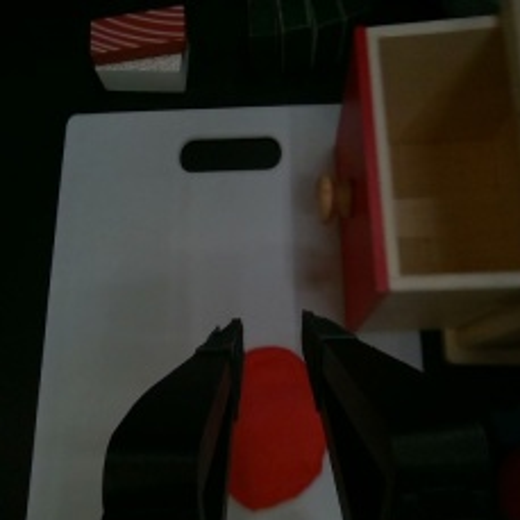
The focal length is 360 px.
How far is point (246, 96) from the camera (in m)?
0.308
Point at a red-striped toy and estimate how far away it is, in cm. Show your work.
Location: (141, 32)
Edges: (91, 48), (187, 48)
Size in the image = 187 - 91 = 96 px
True size ~ 7.9 cm
Depth = focal length * true size / size in the image = 360 * 7.9 / 96 = 29.6 cm
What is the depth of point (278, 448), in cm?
23.9
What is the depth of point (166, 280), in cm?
27.5
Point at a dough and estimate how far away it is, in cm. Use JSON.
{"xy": [280, 448], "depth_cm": 23.9}
